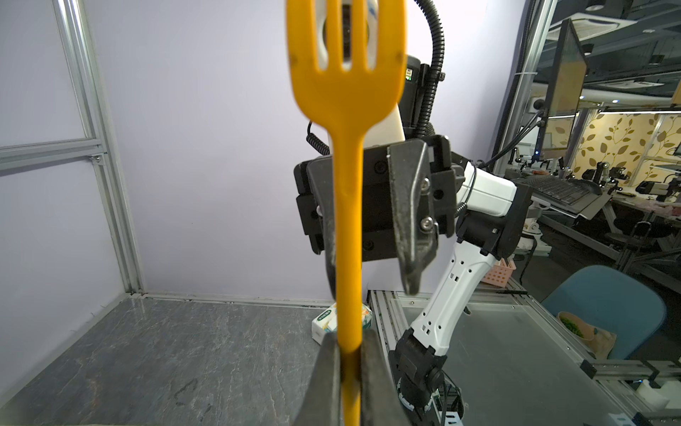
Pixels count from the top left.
[INFO] the point at (149,228) camera range (m): 0.684
[INFO] the point at (92,325) camera range (m): 0.588
[INFO] the point at (225,354) camera range (m): 0.545
